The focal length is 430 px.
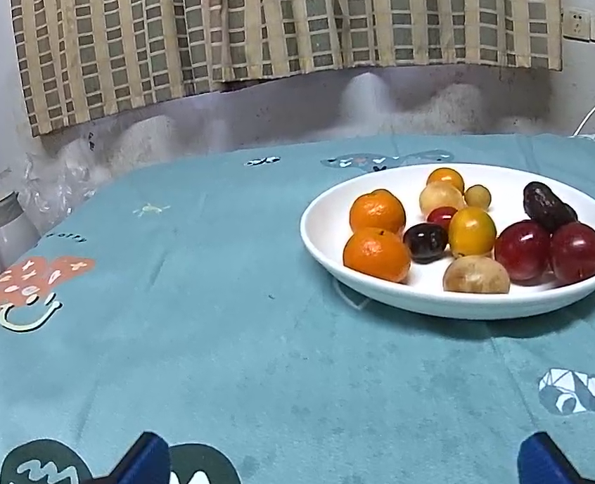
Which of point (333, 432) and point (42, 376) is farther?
point (42, 376)

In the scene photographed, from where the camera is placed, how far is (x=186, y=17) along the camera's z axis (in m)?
0.90

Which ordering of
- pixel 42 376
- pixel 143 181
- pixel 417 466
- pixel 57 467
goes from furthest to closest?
pixel 143 181 > pixel 42 376 > pixel 57 467 > pixel 417 466

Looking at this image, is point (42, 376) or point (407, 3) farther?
point (407, 3)

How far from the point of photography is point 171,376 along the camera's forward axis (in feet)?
0.80

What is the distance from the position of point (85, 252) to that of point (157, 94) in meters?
0.69

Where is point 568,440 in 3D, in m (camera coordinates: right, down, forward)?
(0.126, 0.089, 0.157)

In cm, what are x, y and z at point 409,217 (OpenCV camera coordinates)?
(10.0, -2.3, 38.0)

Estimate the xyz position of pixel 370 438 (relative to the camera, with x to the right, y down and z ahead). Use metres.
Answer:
(0.033, 0.090, 0.182)

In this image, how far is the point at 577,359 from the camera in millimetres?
198

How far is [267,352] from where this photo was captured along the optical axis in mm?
251

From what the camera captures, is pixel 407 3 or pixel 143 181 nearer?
pixel 143 181

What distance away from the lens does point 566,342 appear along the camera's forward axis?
0.21 m

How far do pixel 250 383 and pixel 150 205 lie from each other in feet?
1.21

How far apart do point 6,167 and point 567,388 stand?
163.4 cm

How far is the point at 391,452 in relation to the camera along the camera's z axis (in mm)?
173

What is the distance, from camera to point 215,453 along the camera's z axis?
0.19m

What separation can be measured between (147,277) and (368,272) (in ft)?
0.64

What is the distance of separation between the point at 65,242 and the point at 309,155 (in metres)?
0.35

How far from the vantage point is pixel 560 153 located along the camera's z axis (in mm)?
514

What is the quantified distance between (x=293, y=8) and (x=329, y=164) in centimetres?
56.0

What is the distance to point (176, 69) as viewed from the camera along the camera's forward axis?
97.3 cm

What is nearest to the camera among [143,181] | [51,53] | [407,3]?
[143,181]
